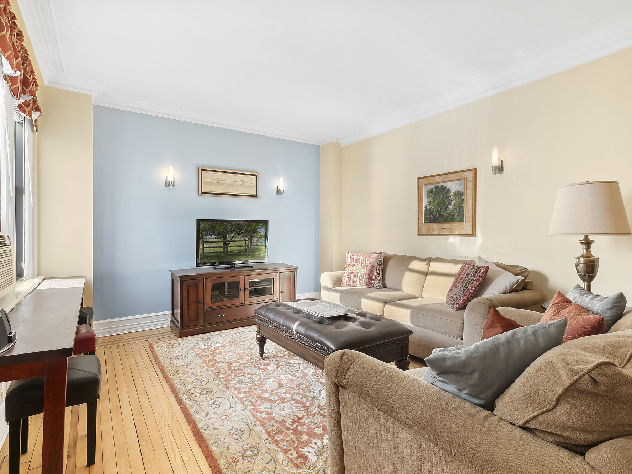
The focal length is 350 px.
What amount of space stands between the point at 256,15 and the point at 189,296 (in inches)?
109

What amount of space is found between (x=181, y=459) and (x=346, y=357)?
112cm

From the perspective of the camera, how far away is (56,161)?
3.25 metres

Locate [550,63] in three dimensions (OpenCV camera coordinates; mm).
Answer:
(2017, -1496, 3107)

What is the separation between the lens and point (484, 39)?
2826mm

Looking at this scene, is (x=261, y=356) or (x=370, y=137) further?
(x=370, y=137)

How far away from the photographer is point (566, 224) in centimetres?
249

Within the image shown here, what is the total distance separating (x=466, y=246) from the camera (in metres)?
3.84

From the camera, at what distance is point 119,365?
9.79 feet

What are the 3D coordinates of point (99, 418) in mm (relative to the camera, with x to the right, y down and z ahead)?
(-1338, 1120, 2147)

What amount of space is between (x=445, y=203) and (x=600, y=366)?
3.37 m

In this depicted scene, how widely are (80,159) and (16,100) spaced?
36.5 inches

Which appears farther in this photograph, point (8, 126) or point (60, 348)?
point (8, 126)

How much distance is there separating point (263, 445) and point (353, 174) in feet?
13.2

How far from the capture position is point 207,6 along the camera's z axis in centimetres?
237

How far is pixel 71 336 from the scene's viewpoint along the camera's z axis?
1.38 metres

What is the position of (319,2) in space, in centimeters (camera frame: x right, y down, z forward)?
(2, -156, 236)

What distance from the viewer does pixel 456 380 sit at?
1.04 m

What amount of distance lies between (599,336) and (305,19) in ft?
8.29

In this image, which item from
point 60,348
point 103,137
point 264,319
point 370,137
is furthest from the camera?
point 370,137

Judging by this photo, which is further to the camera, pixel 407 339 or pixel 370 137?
pixel 370 137

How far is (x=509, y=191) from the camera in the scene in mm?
3452

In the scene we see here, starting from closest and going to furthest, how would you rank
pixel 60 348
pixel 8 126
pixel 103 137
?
pixel 60 348, pixel 8 126, pixel 103 137
